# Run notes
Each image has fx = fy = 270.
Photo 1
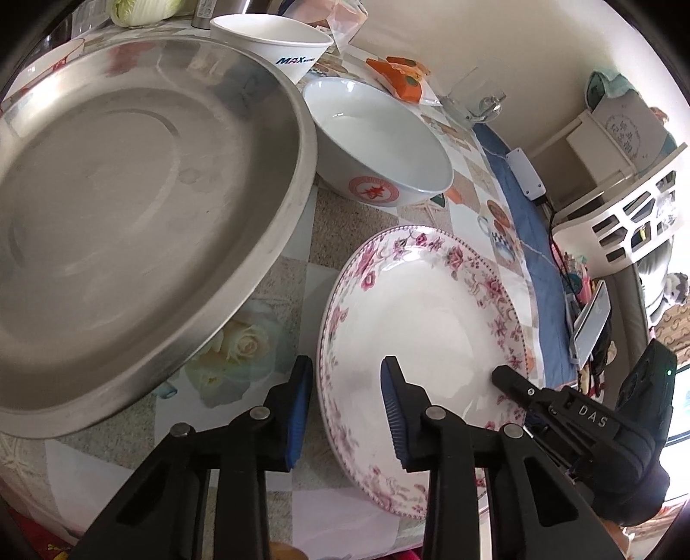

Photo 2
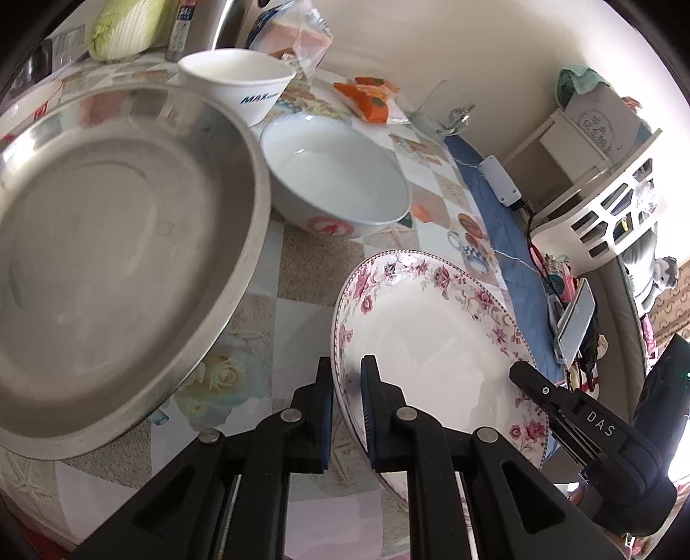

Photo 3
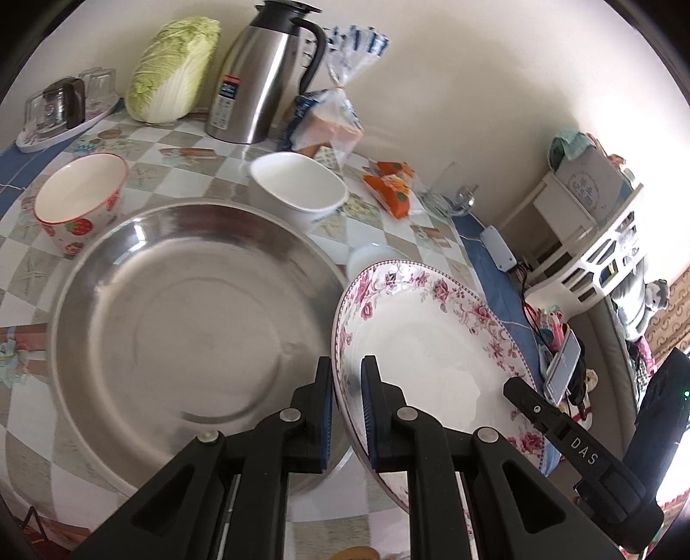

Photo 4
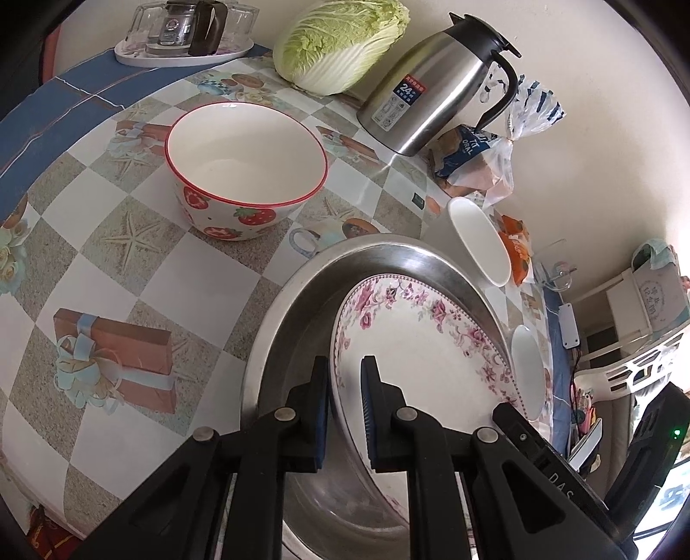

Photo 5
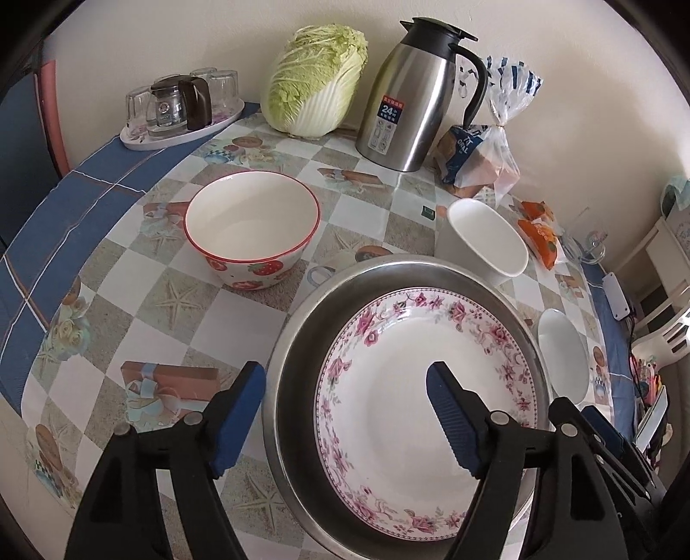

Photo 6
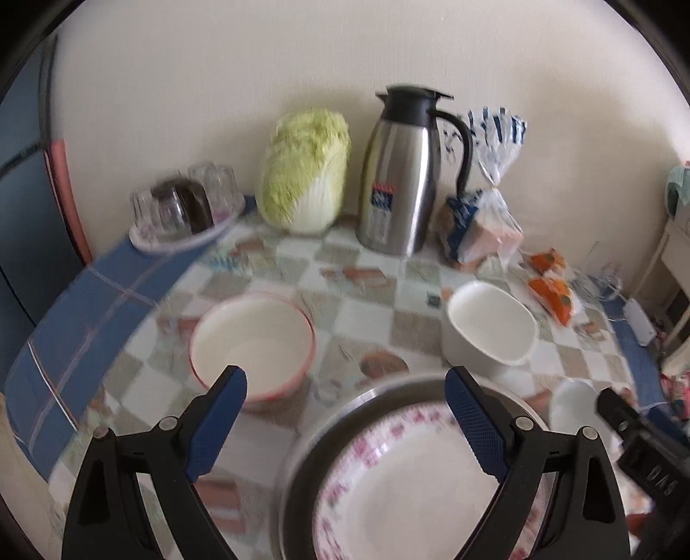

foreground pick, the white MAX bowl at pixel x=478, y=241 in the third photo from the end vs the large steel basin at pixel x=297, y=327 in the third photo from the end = The large steel basin.
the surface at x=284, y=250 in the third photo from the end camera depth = 20 centimeters.
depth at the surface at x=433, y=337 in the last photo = 31 centimeters.
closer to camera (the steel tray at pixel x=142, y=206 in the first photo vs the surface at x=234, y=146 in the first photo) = The steel tray at pixel x=142, y=206 in the first photo.
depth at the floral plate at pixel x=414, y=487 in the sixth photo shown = 16 centimeters.
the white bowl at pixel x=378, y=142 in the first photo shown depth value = 18 centimeters.
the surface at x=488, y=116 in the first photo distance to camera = 33 centimeters.
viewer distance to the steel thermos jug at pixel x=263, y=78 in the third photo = 30 centimeters.
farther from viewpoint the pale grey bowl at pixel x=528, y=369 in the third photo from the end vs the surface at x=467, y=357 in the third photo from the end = The pale grey bowl at pixel x=528, y=369 in the third photo from the end.
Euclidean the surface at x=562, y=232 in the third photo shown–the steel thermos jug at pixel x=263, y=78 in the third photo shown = 74 centimeters.
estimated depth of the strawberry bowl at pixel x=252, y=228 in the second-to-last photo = 26 centimeters.
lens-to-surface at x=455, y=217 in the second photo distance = 31 centimeters.
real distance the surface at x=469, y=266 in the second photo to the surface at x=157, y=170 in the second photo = 31 centimeters.
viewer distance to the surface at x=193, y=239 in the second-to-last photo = 18 centimeters.
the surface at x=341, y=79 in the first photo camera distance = 14 centimeters.
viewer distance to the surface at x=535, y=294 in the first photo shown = 28 centimeters.
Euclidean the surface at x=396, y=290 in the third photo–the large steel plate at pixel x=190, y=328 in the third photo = 15 centimeters.
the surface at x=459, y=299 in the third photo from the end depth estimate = 21 centimeters.
